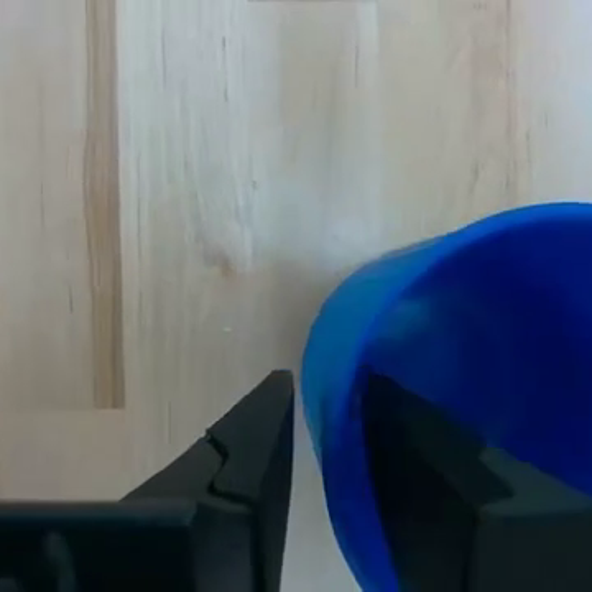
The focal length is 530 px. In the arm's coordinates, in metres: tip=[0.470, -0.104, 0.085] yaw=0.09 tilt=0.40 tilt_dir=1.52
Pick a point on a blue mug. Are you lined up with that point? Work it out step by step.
Blue mug: pixel (563, 319)
Spot straight below the gripper: (299, 369)
Error right in the image ≈ 0.071 m
Error up in the image ≈ 0.017 m
Image right, in the arm's axes = (cos(yaw), sin(yaw)) = (cos(0.09), sin(0.09)) = (0.996, 0.090)
Image up, in the arm's axes = (-sin(yaw), cos(yaw)) = (-0.090, 0.996)
Move = error right × image right + error up × image up = 0.071 × (0.996, 0.090) + 0.017 × (-0.090, 0.996) = (0.069, 0.023) m
Goal = tip + move = (0.470, -0.104) + (0.069, 0.023) = (0.539, -0.081) m
Distance to move = √(0.069² + 0.023²) = 0.073 m
Lined up (within 0.02 m)? 0.073 ≥ 0.02, so no
